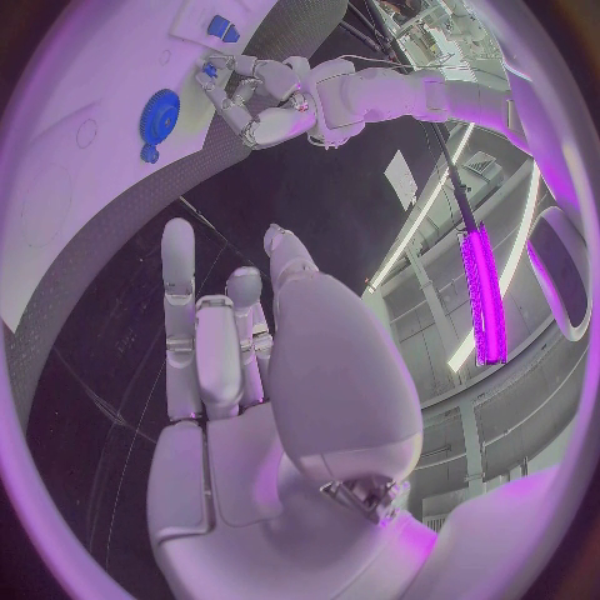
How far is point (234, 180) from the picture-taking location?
76.4cm

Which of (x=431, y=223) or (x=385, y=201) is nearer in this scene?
(x=385, y=201)

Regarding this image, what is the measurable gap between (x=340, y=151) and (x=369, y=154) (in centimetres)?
20.2

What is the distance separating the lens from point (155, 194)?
21.5 centimetres

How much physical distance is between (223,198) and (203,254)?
10.32 inches

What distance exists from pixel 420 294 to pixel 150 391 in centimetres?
334.9

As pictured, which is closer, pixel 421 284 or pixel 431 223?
pixel 421 284

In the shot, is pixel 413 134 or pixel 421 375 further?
pixel 421 375

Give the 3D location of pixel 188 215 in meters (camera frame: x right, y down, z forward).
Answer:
(-0.571, -0.363, 0.756)

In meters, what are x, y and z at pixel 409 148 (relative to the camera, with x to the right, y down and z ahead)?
(0.807, -0.856, 0.833)

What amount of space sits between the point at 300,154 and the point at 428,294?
7.198 ft

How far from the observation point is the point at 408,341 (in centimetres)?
240.7

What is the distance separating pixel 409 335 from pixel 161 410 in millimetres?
3123

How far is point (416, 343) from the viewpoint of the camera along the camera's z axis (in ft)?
7.393

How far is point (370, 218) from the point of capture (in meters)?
0.992

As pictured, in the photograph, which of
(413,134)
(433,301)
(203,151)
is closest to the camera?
(203,151)

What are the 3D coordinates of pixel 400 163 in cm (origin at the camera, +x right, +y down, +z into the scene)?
(72.5, -75.0, 87.1)

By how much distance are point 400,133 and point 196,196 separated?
132.2cm

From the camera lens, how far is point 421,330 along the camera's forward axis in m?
2.239

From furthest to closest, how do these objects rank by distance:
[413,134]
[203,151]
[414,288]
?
[414,288] > [413,134] > [203,151]

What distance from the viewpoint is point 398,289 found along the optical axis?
2.864m

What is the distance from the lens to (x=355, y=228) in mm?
1001

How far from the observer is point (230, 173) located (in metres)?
0.745
